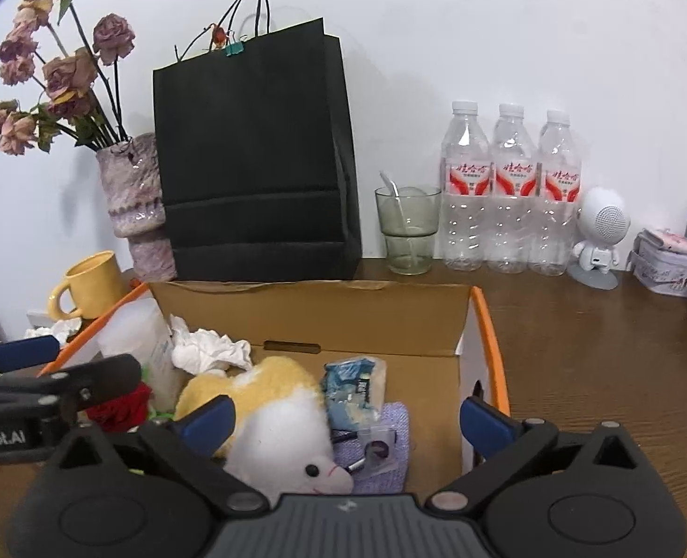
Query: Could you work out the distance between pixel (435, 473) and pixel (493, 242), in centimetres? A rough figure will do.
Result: My estimate is 33 centimetres.
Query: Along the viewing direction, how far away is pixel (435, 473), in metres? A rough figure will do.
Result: 0.19 metres.
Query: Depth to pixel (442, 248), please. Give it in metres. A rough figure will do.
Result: It's roughly 0.46 metres from the lens.
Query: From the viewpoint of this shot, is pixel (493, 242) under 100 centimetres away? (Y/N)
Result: Y
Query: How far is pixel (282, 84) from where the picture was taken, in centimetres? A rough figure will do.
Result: I'd estimate 34 centimetres.
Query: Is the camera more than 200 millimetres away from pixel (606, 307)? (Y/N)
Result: Y
